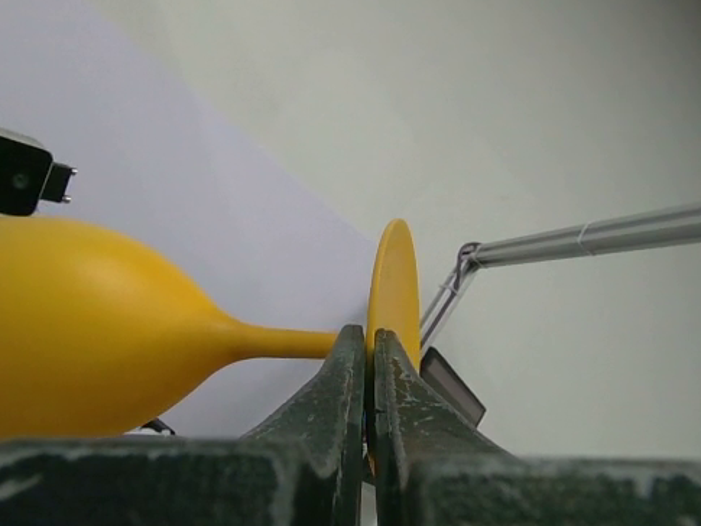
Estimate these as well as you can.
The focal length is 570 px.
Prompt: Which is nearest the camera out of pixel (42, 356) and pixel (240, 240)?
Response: pixel (42, 356)

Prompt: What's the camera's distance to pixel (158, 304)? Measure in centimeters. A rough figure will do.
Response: approximately 16 centimetres

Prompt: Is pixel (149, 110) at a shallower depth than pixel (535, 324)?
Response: yes

